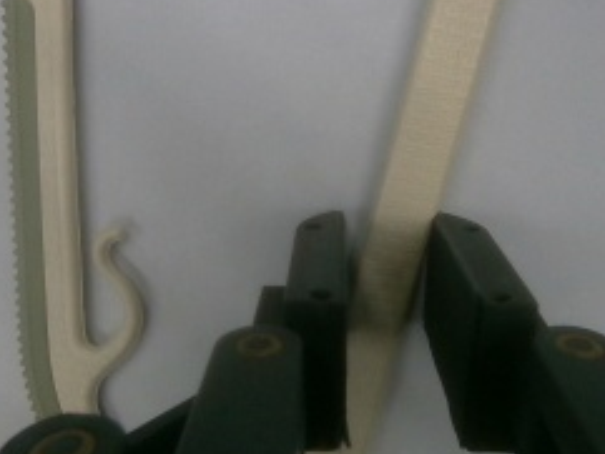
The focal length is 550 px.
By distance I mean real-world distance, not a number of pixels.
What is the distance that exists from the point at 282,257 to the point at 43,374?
0.056m

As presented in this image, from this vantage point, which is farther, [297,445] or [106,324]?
[106,324]

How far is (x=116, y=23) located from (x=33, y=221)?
0.042 meters

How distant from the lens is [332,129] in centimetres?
10.4

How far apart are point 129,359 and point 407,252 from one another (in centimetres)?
6.3

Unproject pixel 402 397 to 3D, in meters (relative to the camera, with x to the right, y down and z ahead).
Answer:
(0.021, 0.036, 0.113)

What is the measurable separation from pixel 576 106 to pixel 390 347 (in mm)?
58

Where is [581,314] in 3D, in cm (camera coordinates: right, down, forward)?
(5.6, 1.8, 10.7)

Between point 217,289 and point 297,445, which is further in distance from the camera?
point 217,289

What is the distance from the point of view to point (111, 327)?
0.377 ft

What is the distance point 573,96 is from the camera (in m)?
0.099

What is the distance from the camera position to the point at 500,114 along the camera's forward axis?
101 mm

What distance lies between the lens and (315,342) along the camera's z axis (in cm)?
7.1

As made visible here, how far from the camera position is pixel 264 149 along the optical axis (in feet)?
0.346

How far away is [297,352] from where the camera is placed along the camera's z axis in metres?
0.067

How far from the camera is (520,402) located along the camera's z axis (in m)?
0.069

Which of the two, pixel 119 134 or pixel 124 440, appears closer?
pixel 124 440

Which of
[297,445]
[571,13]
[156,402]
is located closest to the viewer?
[297,445]

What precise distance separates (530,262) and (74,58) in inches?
3.80

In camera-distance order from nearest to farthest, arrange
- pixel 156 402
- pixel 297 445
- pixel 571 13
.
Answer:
pixel 297 445, pixel 571 13, pixel 156 402

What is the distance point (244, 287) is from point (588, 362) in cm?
6.7

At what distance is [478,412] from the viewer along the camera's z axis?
0.073 metres

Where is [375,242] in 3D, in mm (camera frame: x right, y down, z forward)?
(14, 3, 102)
